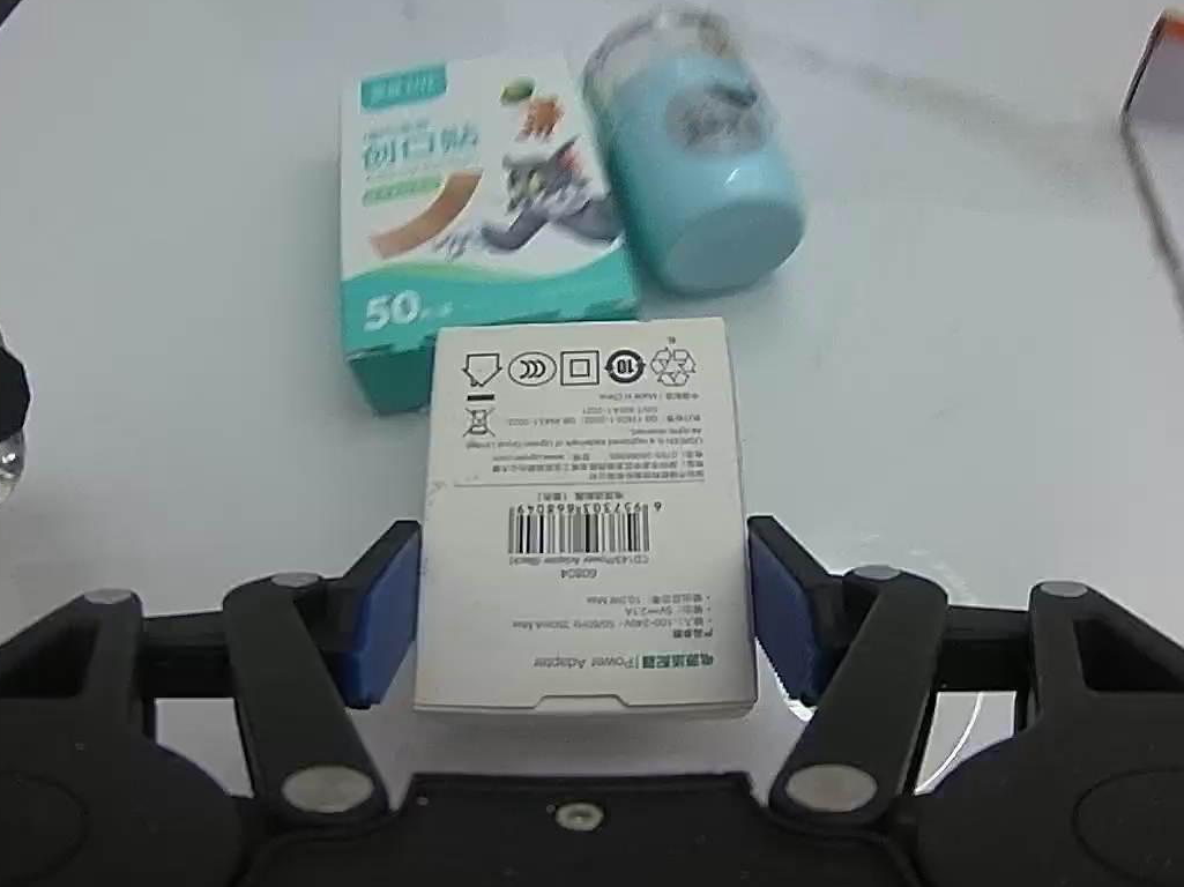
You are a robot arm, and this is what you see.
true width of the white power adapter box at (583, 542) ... 5.1 cm
